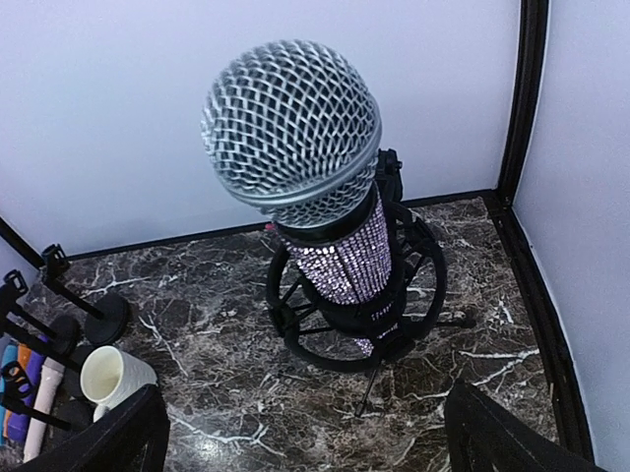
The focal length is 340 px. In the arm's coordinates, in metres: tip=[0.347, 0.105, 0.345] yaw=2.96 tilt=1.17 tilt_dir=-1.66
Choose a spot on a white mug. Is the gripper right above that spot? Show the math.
White mug: pixel (125, 379)
Spot straight below the gripper: (365, 458)
Error right in the image ≈ -0.317 m
Error up in the image ≈ 0.087 m
Image right, in the arm's axes = (cos(yaw), sin(yaw)) = (cos(2.96), sin(2.96)) = (-0.984, 0.181)
Image up, in the arm's axes = (-sin(yaw), cos(yaw)) = (-0.181, -0.984)
Move = error right · image right + error up · image up = -0.317 · (-0.984, 0.181) + 0.087 · (-0.181, -0.984) = (0.296, -0.143) m
Target = tip + move = (0.347, 0.105) + (0.296, -0.143) = (0.643, -0.038) m
Distance to move = √(0.296² + (-0.143)²) = 0.329 m
Lined up (within 0.02 m)? 0.329 ≥ 0.02, so no
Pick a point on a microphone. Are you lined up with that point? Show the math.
Microphone: pixel (291, 128)
Spot straight below the gripper: (365, 458)
Error right in the image ≈ 0.010 m, after correcting for the viewing angle (in raw pixels, the point is left of the landing spot)
Error up in the image ≈ 0.047 m
Image right, in the arm's axes = (cos(yaw), sin(yaw)) = (cos(2.96), sin(2.96)) = (-0.984, 0.181)
Image up, in the arm's axes = (-sin(yaw), cos(yaw)) = (-0.181, -0.984)
Move = error right · image right + error up · image up = 0.010 · (-0.984, 0.181) + 0.047 · (-0.181, -0.984) = (-0.018, -0.044) m
Target = tip + move = (0.347, 0.105) + (-0.018, -0.044) = (0.329, 0.061) m
Distance to move = √((-0.018)² + (-0.044)²) = 0.048 m
Lined up (within 0.02 m)? 0.048 ≥ 0.02, so no
